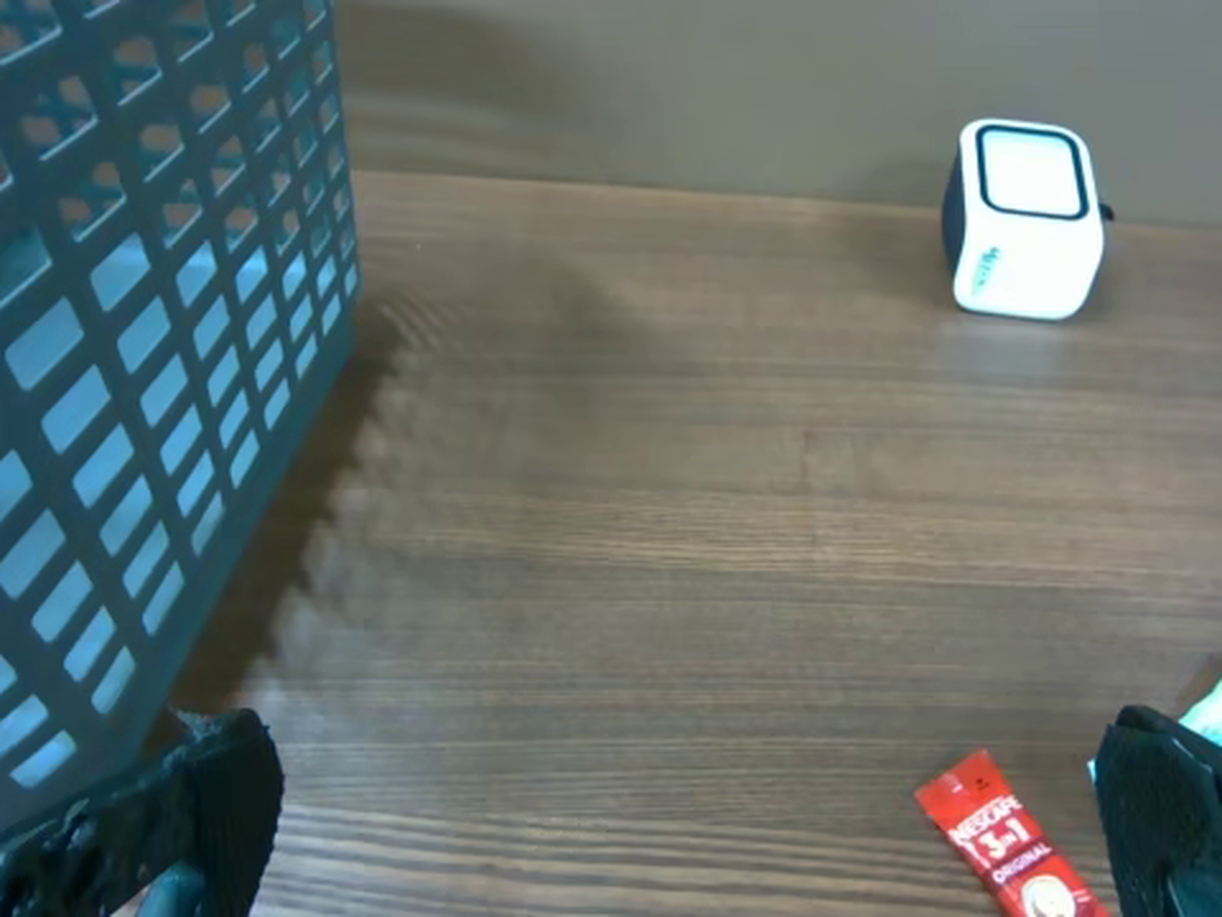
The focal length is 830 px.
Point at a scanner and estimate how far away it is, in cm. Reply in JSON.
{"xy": [1027, 217], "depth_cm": 52.4}
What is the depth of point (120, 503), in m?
0.258
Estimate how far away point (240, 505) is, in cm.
34.7
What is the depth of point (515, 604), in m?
0.365
